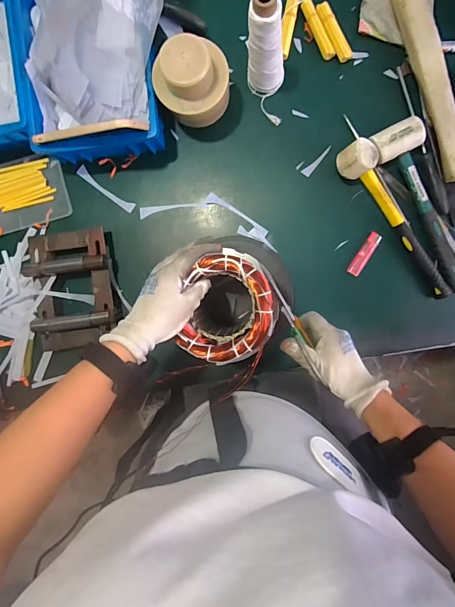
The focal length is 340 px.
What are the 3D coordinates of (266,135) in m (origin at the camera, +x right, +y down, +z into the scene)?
(0.068, -0.290, 0.562)

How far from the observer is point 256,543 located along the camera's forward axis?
23.3cm

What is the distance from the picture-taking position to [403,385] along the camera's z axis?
126.3 centimetres

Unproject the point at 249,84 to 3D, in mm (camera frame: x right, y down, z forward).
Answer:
(38, -374, 554)

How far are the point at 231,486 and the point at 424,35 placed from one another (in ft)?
2.159

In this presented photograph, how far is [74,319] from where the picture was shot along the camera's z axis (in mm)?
584

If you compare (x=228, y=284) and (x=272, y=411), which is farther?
(x=228, y=284)

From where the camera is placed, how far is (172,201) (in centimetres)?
59.8

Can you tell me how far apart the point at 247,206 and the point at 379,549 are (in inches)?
19.06

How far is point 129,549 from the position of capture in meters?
0.226

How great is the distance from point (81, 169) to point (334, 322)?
52.0 centimetres

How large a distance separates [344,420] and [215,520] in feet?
1.025

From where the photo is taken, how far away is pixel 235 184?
1.899ft

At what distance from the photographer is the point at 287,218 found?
57.5 centimetres

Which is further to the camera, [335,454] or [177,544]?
[335,454]

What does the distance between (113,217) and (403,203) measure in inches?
19.46

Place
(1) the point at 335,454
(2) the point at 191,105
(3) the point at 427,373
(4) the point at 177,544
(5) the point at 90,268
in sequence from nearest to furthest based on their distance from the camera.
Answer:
(4) the point at 177,544
(1) the point at 335,454
(2) the point at 191,105
(5) the point at 90,268
(3) the point at 427,373

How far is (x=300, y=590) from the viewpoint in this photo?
20.0 centimetres

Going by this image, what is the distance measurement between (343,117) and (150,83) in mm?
314

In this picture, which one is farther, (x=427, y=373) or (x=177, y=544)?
(x=427, y=373)

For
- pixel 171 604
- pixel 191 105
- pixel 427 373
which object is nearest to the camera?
pixel 171 604

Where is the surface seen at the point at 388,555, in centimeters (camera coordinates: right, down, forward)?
(10.5, 16.1, 23.0)

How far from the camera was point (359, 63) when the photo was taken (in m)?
0.530
